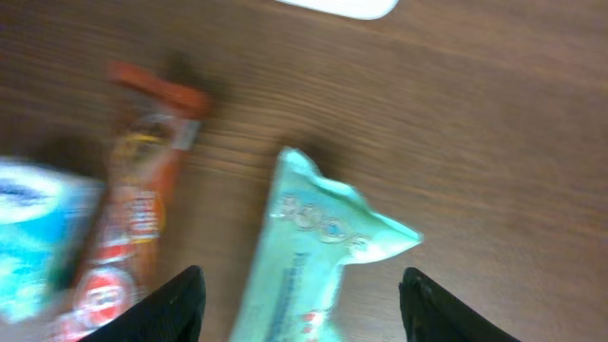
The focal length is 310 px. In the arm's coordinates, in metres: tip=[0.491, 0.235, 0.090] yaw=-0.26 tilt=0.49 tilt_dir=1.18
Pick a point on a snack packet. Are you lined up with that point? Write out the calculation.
Snack packet: pixel (326, 233)
Where the gripper would land: (293, 246)
Offset right in the image ≈ 0.016 m
Offset up in the image ≈ 0.007 m
Image right, in the arm's axes = (cos(yaw), sin(yaw)) = (cos(-0.26), sin(-0.26)) = (0.966, -0.257)
Image up, in the arm's axes = (-sin(yaw), cos(yaw)) = (0.257, 0.966)
Move = offset right × image right + offset up × image up = 0.016 × (0.966, -0.257) + 0.007 × (0.257, 0.966) = (0.017, 0.003) m
New position = tip + move = (0.491, 0.235) + (0.017, 0.003) = (0.508, 0.238) m
Distance to move = √(0.017² + 0.003²) = 0.017 m
Lined up (within 0.02 m)? 0.017 < 0.02, so yes
